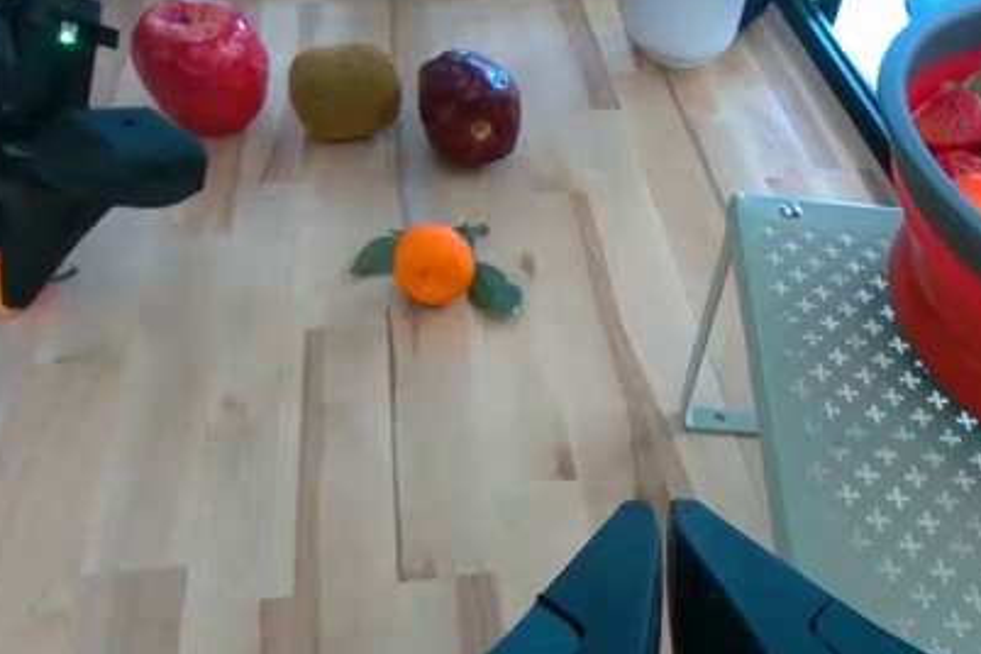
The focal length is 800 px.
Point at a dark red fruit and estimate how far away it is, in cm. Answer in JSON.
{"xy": [469, 96], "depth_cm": 48.5}
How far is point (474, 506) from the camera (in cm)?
37.3
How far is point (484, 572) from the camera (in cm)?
35.3
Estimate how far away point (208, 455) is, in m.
0.373
